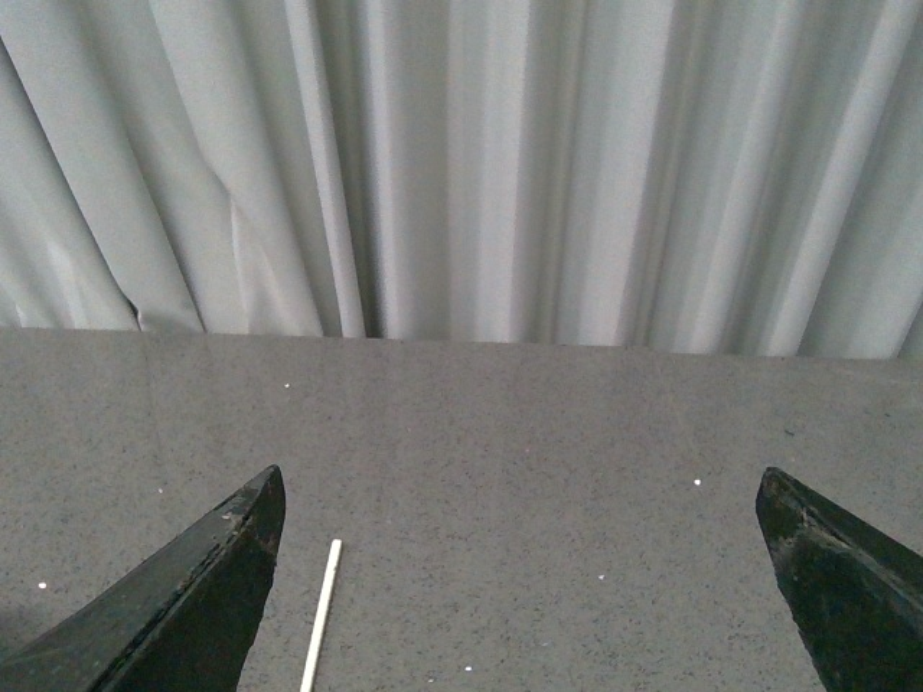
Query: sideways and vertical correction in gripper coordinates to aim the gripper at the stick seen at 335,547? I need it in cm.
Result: 10.6 cm left, 27.9 cm down
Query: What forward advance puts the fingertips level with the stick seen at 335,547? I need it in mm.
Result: 230 mm
